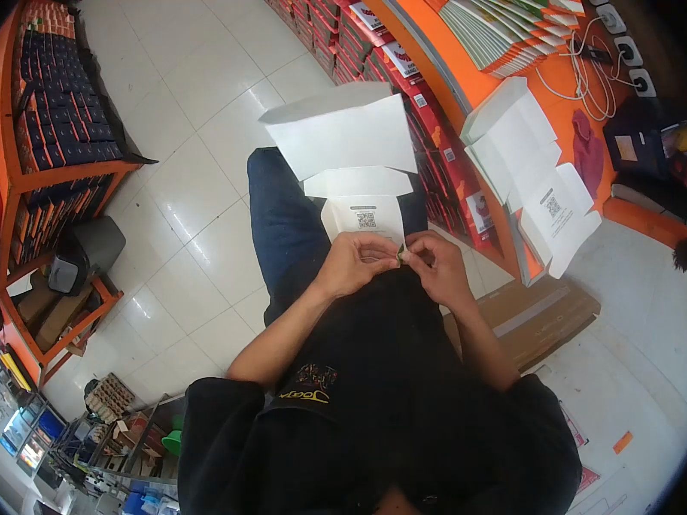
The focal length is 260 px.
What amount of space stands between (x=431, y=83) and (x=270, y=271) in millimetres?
449

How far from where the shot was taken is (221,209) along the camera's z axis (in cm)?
110.4

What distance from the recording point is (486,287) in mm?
1366

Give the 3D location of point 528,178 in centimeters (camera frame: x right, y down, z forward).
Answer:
(29.8, -12.8, 33.4)

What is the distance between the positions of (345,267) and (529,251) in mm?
324

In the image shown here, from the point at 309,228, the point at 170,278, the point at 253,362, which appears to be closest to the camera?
the point at 253,362

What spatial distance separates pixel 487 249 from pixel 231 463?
0.606 m

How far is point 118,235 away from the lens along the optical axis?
1.084 m

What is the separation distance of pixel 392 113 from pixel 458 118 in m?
0.153

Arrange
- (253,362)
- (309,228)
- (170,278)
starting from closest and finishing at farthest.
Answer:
(253,362) → (309,228) → (170,278)

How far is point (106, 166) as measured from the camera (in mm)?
735

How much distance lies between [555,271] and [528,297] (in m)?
1.066

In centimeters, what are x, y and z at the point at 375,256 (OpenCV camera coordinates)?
(5.1, -0.2, 41.8)

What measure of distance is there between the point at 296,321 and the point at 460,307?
226 millimetres

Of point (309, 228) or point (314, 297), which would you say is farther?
point (309, 228)

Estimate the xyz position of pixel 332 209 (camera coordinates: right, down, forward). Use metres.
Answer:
(-0.017, -0.076, 0.413)

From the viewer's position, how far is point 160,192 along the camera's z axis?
3.435ft

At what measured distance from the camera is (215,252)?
1168mm

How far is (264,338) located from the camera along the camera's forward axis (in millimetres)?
357

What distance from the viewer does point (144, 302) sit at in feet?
4.126

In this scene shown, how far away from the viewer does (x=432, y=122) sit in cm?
43.8

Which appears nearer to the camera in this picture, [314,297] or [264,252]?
[314,297]
